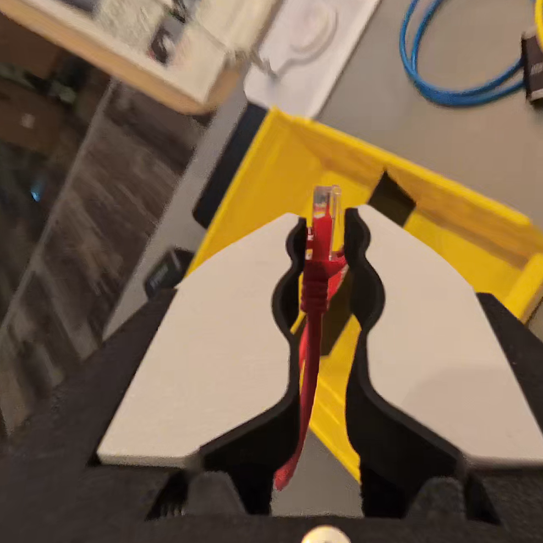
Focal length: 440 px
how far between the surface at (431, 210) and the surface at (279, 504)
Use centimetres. Roughly 34.4 cm.
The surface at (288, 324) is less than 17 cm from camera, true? Yes.
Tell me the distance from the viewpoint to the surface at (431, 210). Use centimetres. Roughly 40.6 cm.
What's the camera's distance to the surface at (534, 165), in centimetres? Roughly 35.3 cm.
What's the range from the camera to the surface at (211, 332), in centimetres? Roughly 8.7 cm.
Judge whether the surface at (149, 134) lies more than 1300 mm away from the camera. Yes.
